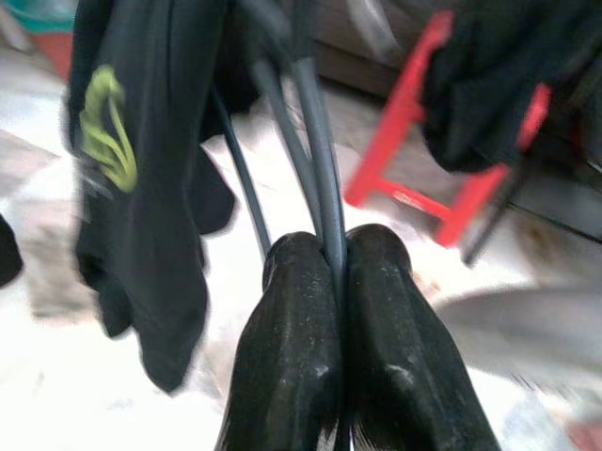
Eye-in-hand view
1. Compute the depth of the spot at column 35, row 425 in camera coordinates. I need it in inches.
28.3 inches
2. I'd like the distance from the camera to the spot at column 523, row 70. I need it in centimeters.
59.0 centimeters
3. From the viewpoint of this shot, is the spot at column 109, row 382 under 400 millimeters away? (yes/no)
No
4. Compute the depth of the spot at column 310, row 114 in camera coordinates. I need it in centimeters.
8.4 centimeters
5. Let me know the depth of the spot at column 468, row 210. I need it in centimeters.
89.0 centimeters
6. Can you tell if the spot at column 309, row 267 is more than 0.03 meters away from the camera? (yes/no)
Yes
